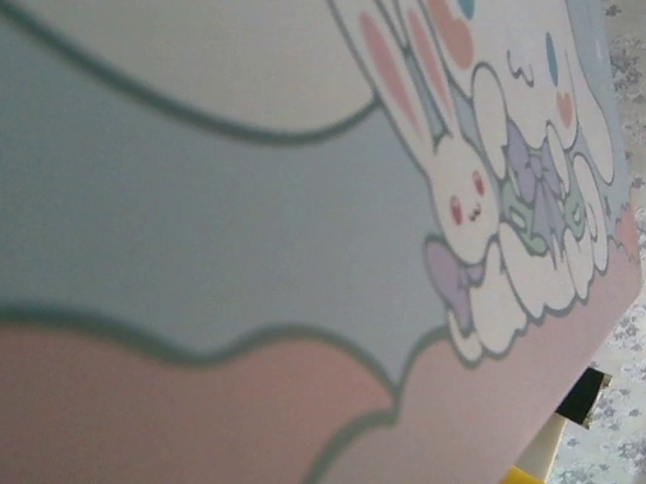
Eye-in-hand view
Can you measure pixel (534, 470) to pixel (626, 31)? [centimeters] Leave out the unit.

50.9

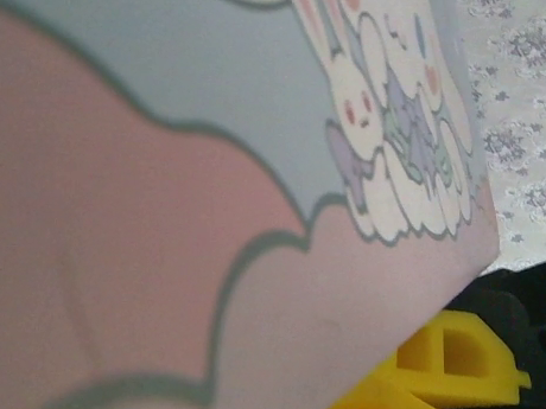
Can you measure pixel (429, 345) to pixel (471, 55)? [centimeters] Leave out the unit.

54.8

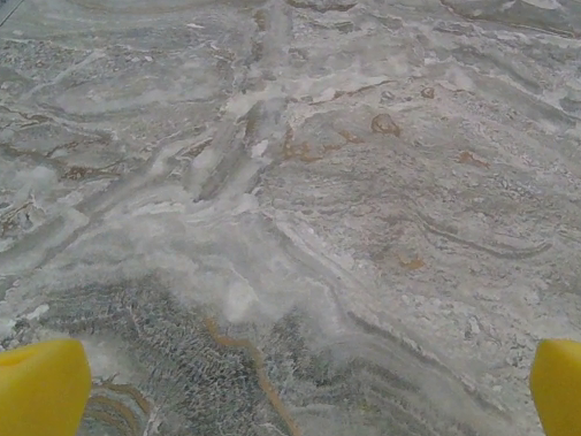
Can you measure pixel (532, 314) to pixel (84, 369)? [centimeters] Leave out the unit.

14.3

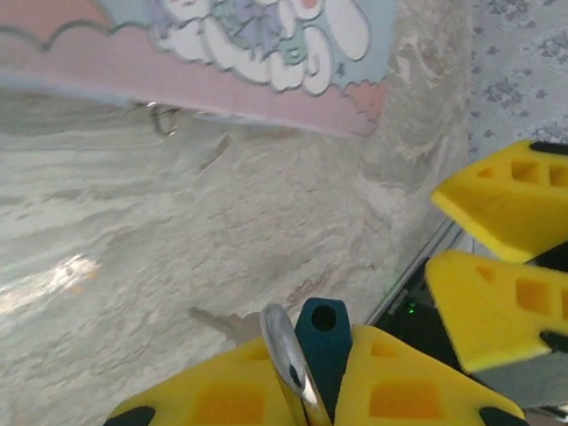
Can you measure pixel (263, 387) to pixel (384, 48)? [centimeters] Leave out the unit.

14.8

